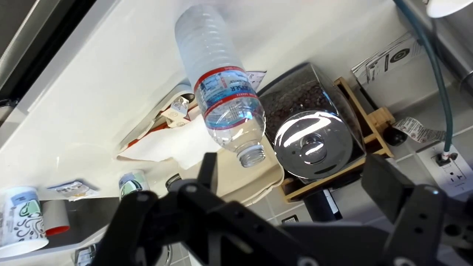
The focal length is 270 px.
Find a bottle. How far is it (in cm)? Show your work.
Pixel: (230, 107)
Opposite edges: (195, 98), (246, 75)
Span in pixels = sqrt((246 - 195)**2 + (98 - 75)**2) = 56 px
Physical span ~ 5.8 cm
Depth = focal length * physical span / span in pixels = 270 * 5.8 / 56 = 28.0 cm
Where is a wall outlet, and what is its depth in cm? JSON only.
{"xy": [452, 176], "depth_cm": 57.2}
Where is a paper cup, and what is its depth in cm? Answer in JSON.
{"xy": [132, 183], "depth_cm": 62.7}
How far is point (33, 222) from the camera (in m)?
0.517
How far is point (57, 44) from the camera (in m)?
0.343
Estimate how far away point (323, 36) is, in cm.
45.1
